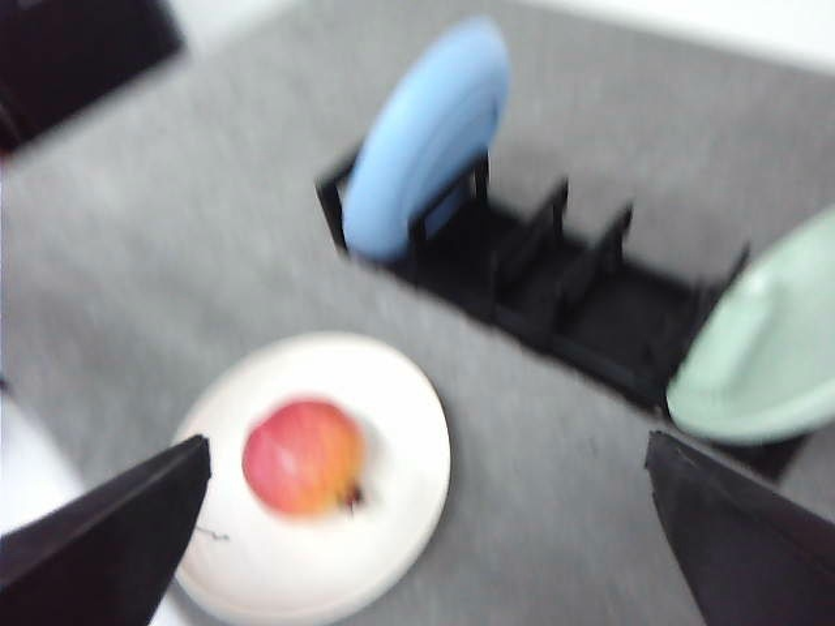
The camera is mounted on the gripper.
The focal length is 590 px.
Is the pomegranate too wide for the fingers, given they open to 3.1 cm? Write 1 for yes and 0 for no. -> 1
With respect to the pomegranate near (x=303, y=457), what is the relative position of the white plate near (x=398, y=417) along the camera's left/right, up/down and forward/back axes? In cm, please. -> Right: 5.1 cm, then up: 0.6 cm, then forward: 9.4 cm
